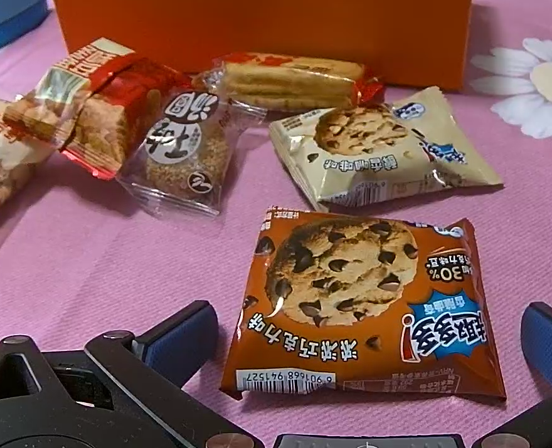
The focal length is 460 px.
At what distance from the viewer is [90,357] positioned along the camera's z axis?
8.8cm

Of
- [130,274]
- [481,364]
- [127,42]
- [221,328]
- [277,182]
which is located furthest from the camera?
[127,42]

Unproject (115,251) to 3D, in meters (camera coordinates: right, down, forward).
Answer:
(-0.070, 0.012, 0.196)

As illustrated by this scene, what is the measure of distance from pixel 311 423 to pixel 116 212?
0.134 m

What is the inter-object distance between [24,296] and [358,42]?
0.211 m

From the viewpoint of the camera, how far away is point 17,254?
0.204 m

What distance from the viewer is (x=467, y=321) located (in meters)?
0.127

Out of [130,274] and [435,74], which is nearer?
[130,274]

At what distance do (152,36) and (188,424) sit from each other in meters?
0.270

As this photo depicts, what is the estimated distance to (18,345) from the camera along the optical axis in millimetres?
87

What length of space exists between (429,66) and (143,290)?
186 millimetres

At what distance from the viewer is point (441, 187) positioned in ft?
0.612

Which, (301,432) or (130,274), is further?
(130,274)

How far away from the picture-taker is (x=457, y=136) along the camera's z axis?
0.208 metres

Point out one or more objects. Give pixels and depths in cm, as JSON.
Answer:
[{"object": "cream cookie packet", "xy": [382, 146], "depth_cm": 18.4}, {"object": "brown cookie packet", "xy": [364, 309], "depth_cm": 13.2}]

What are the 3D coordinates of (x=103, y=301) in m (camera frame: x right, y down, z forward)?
(-0.070, 0.031, 0.178)

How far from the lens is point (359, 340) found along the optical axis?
5.01 inches

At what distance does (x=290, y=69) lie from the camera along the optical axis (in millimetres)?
229
